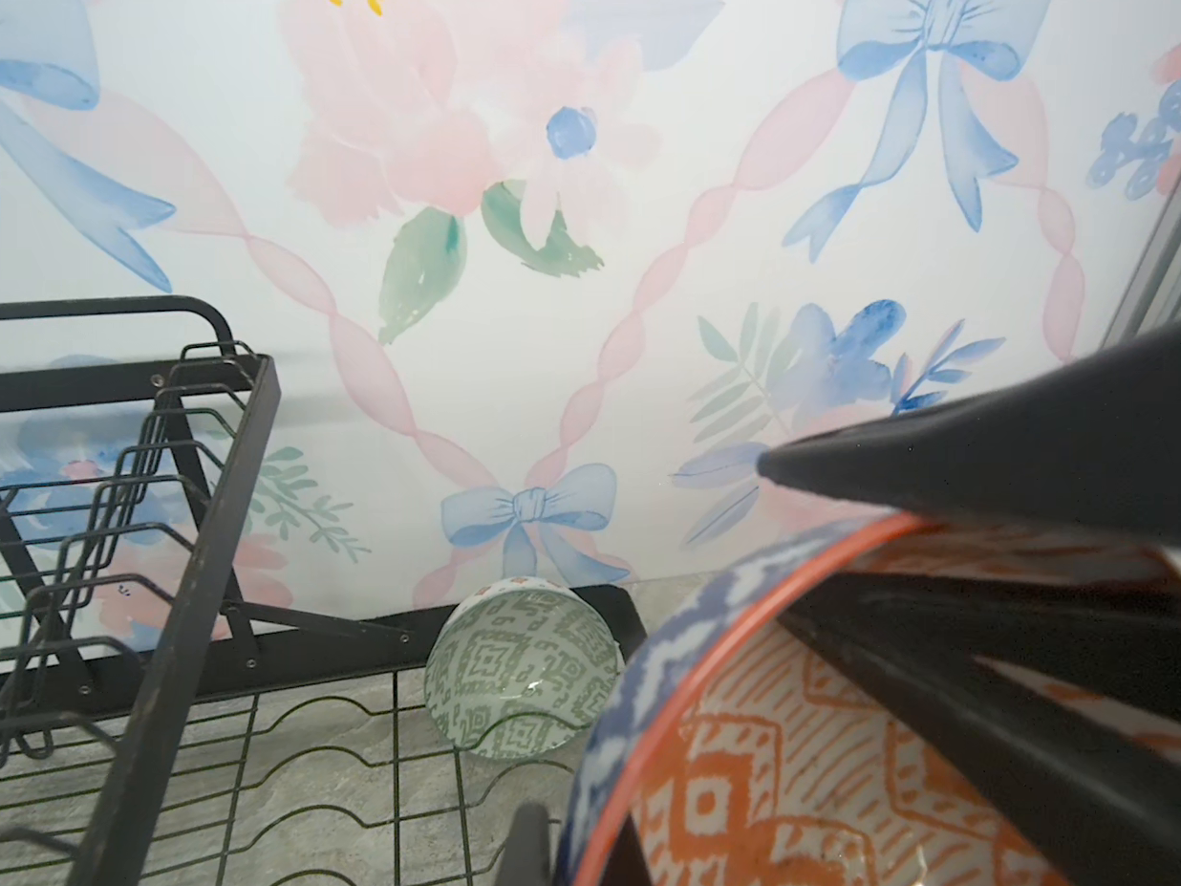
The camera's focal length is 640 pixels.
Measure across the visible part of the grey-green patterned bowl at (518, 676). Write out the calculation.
Actual size ≈ 11.9 cm
Edge pixels: (432, 718), (605, 623)
Size in pixels = √((605 - 432)² + (718 - 623)²) = 197 px
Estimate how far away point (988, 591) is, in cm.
9.7
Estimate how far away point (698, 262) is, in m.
0.45
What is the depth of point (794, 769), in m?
0.12
